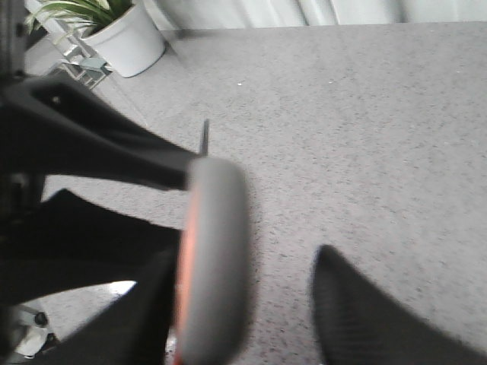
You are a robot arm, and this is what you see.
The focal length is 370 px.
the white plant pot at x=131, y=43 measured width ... 14.7 centimeters.
